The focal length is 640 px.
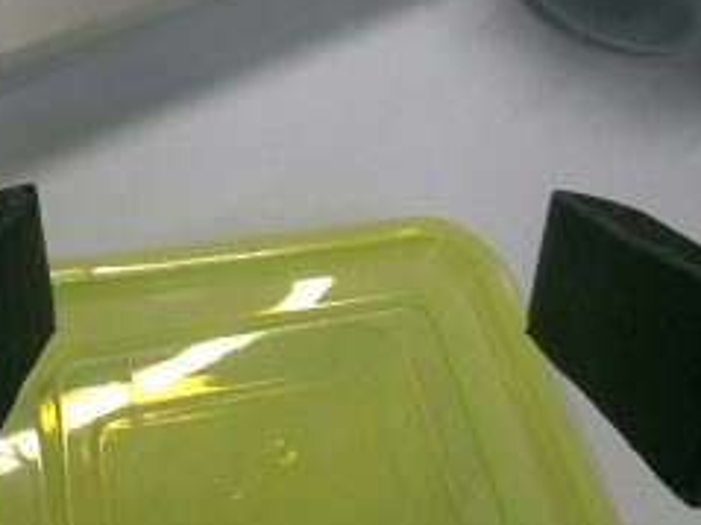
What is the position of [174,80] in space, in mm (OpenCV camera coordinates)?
(-72, -75, 251)

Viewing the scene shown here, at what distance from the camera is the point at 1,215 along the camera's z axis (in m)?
0.08

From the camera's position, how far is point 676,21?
1.153ft

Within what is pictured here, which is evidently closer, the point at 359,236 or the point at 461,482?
the point at 359,236

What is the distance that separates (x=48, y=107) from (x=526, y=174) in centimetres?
19.7

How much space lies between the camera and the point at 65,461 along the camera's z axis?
6.87 inches

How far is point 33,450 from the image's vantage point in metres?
0.17

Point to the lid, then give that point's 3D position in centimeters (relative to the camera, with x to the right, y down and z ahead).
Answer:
(274, 429), at (-2.4, 5.2, 19.8)

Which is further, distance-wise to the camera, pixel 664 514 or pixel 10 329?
pixel 664 514

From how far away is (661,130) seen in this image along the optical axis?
0.32m

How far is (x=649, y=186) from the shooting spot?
0.30 meters

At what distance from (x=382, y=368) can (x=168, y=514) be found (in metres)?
0.08

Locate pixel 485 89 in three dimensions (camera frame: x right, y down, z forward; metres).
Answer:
(0.060, -0.079, 0.301)

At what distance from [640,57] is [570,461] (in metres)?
0.24

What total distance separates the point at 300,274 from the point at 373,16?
17.7 cm

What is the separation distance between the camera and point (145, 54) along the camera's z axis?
252mm

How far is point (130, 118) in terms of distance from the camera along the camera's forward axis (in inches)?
9.28

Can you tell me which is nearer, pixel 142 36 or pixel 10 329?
pixel 10 329
